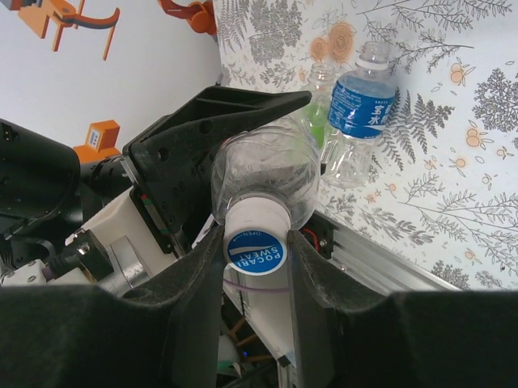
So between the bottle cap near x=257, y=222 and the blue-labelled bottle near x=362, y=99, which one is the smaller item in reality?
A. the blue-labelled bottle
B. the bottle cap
B
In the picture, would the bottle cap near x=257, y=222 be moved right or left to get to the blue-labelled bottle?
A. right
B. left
A
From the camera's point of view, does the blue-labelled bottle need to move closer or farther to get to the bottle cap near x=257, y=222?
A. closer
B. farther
A
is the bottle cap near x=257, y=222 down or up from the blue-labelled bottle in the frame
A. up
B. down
B
